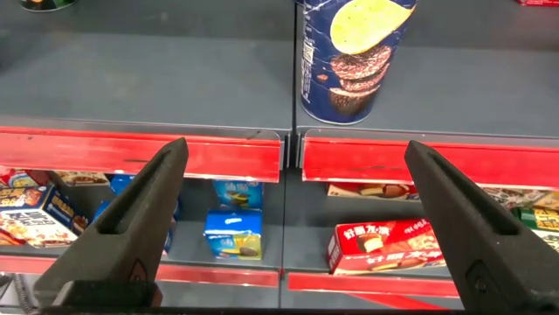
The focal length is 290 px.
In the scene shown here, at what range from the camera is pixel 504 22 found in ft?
1.16

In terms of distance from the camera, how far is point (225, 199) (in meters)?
0.62

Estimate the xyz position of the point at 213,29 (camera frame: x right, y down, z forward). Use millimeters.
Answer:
(-79, -157, 349)

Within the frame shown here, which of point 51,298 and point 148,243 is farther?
point 148,243

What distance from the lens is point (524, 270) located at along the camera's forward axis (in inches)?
2.65

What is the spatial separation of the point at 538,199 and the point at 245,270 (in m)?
0.59

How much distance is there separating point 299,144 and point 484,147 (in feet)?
0.53

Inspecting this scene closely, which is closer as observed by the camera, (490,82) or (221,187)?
(490,82)

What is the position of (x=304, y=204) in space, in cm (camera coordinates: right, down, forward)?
(6.4, 11.3, 68.7)

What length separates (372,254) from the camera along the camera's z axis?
20.03 inches

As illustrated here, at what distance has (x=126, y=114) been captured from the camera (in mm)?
260

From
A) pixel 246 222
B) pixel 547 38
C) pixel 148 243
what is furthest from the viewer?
pixel 246 222

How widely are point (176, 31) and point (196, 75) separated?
3.78 inches

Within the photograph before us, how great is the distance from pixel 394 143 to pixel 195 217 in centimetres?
52.9

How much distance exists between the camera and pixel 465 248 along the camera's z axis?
0.278ft

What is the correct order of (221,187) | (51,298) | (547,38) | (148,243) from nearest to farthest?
(51,298)
(148,243)
(547,38)
(221,187)

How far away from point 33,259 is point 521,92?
859mm

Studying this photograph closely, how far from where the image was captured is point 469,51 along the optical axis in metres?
0.32

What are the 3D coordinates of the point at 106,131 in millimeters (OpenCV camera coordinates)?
(-155, -23, 258)

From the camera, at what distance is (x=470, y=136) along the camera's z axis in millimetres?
246

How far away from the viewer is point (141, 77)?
292mm

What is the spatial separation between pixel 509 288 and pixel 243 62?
290 millimetres
